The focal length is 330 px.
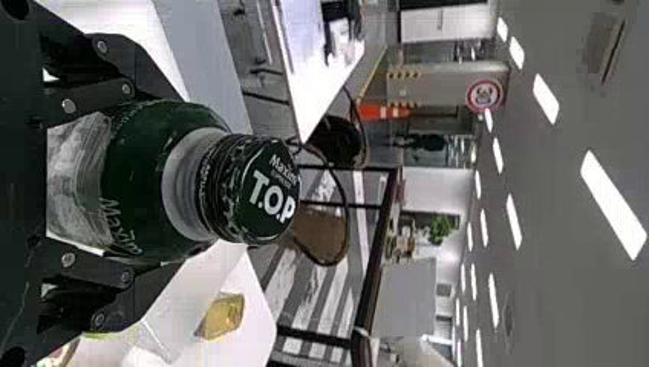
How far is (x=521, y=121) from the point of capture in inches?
233.48

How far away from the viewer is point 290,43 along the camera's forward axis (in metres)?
1.026

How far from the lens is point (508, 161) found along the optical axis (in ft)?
21.658

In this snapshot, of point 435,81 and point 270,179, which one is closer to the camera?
point 270,179

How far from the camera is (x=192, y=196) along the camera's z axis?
11.0 cm

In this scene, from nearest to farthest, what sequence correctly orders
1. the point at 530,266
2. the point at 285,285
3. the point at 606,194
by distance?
the point at 285,285
the point at 606,194
the point at 530,266

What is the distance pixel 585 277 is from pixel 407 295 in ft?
10.800

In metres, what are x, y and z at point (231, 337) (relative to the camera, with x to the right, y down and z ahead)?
(-0.169, 0.282, 0.599)

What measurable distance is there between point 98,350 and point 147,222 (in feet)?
1.114

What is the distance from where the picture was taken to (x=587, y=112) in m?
3.553

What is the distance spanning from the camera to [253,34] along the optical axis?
2119mm

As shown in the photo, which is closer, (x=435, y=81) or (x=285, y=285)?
(x=285, y=285)

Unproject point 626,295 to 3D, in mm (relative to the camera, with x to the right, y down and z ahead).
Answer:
(2566, 969, 2794)

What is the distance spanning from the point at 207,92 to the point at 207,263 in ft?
0.761

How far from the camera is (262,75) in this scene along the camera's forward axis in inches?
88.67

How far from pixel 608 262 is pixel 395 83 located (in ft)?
18.182

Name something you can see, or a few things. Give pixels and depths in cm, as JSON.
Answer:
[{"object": "dark bottle", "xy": [164, 179], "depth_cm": 11.0}]

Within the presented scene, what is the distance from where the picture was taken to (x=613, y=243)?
3.015 meters
